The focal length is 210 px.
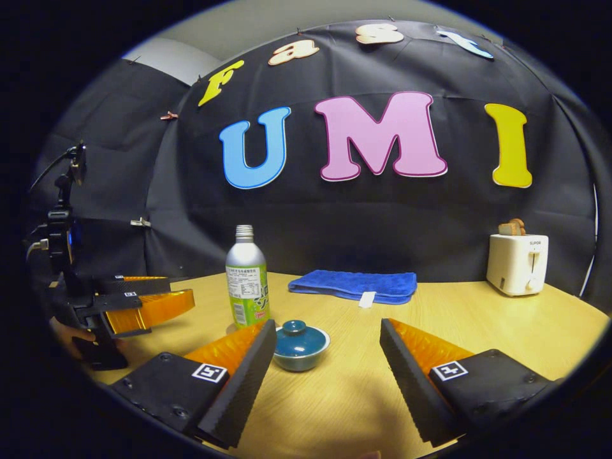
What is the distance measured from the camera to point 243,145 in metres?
0.74

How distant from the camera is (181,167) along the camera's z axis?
3.321 ft

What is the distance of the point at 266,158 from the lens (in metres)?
0.70

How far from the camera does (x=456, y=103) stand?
0.35 metres

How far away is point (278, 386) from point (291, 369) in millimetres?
30

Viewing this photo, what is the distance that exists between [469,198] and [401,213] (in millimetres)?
205

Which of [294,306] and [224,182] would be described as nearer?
[294,306]

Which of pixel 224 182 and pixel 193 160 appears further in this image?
pixel 193 160

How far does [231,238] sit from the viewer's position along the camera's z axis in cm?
84.5

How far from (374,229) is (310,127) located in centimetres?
43.2

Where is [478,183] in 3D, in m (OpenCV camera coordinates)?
(0.447, -0.143, 0.381)

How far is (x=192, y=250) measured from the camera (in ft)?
3.14

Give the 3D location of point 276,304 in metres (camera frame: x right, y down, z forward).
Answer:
(-0.072, 0.201, 0.453)

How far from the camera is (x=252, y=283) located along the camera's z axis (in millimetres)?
271

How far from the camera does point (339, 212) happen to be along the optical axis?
23.84 inches

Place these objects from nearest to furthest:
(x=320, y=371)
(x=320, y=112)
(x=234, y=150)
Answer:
(x=320, y=371), (x=320, y=112), (x=234, y=150)

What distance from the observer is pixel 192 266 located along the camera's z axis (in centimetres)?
96.8

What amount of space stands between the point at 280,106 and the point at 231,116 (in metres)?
0.29

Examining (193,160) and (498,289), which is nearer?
(498,289)

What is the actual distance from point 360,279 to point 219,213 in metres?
0.68

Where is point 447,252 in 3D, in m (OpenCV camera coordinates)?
(0.393, 0.072, 0.466)

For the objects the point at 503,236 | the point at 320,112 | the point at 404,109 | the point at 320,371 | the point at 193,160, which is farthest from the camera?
the point at 193,160

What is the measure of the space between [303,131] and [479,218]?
2.050 feet
